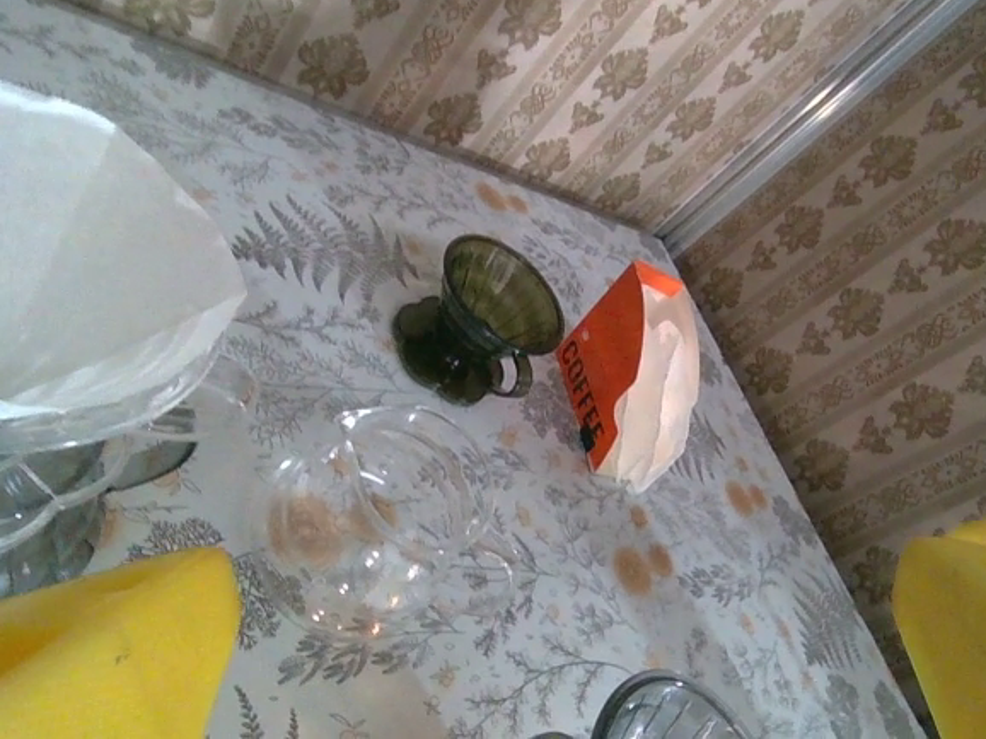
Estimate the distance from the fingertips to the white paper coffee filter at (94, 270). [m] Reply in plain English.
Answer:
Roughly 0.190 meters.
